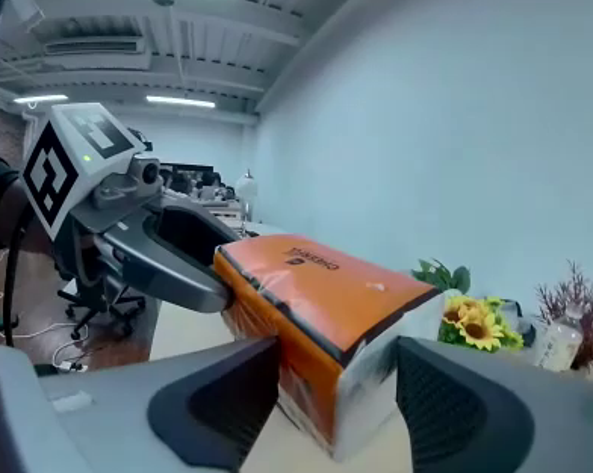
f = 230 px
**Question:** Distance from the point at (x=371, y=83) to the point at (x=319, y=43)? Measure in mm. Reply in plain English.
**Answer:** Straight line: 1187 mm.

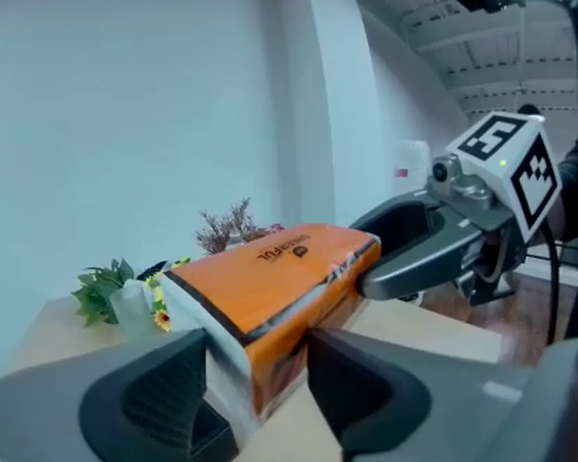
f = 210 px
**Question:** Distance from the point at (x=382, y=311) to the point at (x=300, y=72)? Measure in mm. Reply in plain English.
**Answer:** Straight line: 1195 mm.

